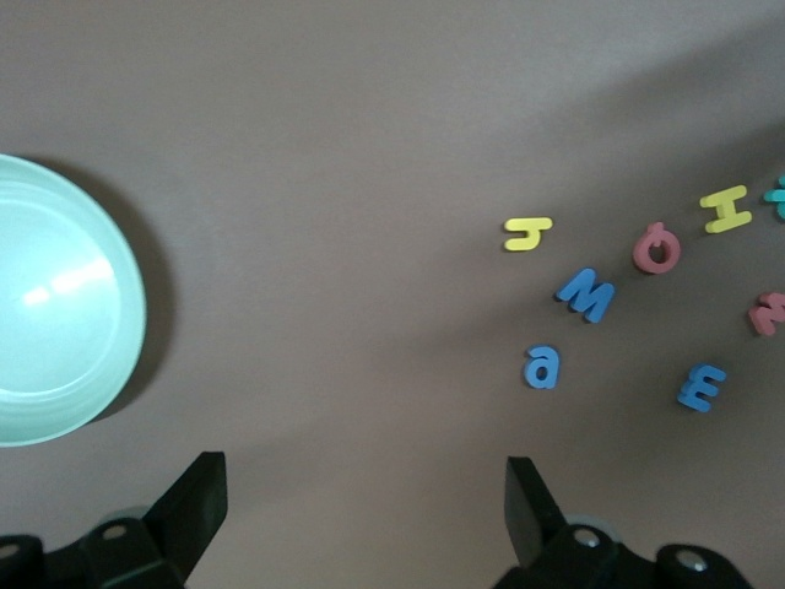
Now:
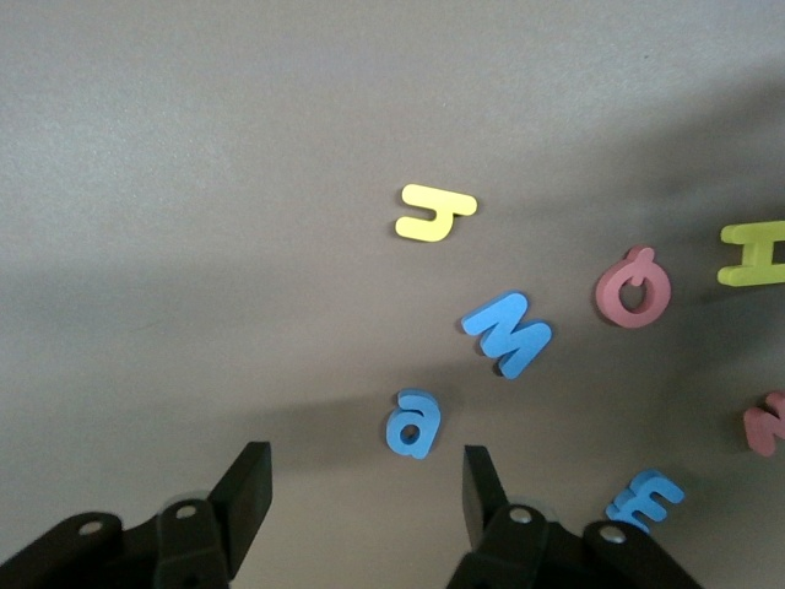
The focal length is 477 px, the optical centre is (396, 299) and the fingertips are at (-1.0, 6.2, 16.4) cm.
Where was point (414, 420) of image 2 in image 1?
[542, 363]
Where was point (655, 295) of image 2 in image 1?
[671, 249]
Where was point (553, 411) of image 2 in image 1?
[627, 338]
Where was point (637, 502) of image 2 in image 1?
[696, 386]
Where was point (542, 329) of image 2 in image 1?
[608, 286]
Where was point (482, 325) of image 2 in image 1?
[570, 293]
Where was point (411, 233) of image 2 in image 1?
[516, 247]
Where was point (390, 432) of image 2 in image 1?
[528, 374]
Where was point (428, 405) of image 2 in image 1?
[549, 351]
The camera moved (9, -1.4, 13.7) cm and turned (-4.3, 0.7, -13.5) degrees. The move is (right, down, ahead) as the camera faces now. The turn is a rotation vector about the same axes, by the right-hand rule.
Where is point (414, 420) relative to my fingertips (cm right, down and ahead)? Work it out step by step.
Match in image 1: (542, 363)
Lens distortion: small
With the camera's turn undone = (542, 363) rotated by (4.3, -0.7, 13.5) degrees = (520, 358)
Parallax in x = 520 - 414 = 106 px
Pixels from centre = 520 - 396 = 124 px
Depth = (focal length × move right - pixels from centre × move ahead) / parallax = (477 × 9 - 124 × 13.7) / 106 = (4293 - 1698.8) / 106 = 2594.2 / 106 = 24.5 cm
Right of the camera = (x - centre x) × depth / focal length = (414 - 396) × 24.5 / 477 = 0.9 cm
Down from the camera = (y - centre y) × depth / focal length = (420 - 299) × 24.5 / 477 = 6.2 cm
From the fingertips = (right, down, depth) - fingertips = (0.9, 6.2, 24.5) - (-1.0, 6.2, 16.4) = (1.9, 0.0, 8.1) cm
Is that point where the fingertips would close? no
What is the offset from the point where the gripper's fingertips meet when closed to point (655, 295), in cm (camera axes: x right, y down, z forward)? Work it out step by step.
Match in image 1: (671, 249)
Lens distortion: small, but the point shifts too little to triangulate reliably
Estimated depth ≈ 22.5 cm
Right of the camera = (x - centre x) × depth / focal length = (655 - 396) × 22.5 / 477 = 12.2 cm
Down from the camera = (y - centre y) × depth / focal length = (295 - 299) × 22.5 / 477 = -0.2 cm
From the fingertips = (right, down, depth) - fingertips = (12.2, -0.2, 22.5) - (-1.0, 6.2, 16.4) = (13.2, -6.4, 6.1) cm
Is that point where the fingertips would close? no
